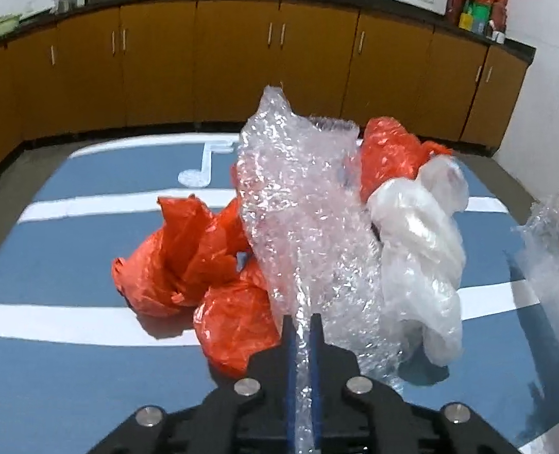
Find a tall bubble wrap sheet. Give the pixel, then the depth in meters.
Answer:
[304, 209], 0.147 meters

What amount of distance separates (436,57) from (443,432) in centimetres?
179.9

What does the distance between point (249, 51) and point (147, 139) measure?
119.0cm

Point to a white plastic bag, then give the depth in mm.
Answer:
(422,241), 150 mm

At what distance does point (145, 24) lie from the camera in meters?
1.163

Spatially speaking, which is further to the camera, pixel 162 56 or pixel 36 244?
pixel 162 56

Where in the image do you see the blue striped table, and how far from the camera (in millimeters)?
[45,376], 134 millimeters

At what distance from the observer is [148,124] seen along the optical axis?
4.912 ft

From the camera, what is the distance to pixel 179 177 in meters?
0.302

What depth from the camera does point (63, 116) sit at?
4.463ft

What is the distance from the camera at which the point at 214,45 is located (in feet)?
4.213

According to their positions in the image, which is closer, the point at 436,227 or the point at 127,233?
the point at 436,227

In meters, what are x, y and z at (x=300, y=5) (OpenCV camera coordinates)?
(0.076, -1.022, 1.195)

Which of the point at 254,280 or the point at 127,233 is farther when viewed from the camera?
the point at 127,233

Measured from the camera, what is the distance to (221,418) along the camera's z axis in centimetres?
6.3

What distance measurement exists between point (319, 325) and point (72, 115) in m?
1.820

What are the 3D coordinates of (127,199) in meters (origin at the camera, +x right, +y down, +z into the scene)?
(-0.142, -0.027, 0.272)

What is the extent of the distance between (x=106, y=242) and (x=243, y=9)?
1.391 metres

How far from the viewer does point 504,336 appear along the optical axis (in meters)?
0.174

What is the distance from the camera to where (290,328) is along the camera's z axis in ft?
0.361
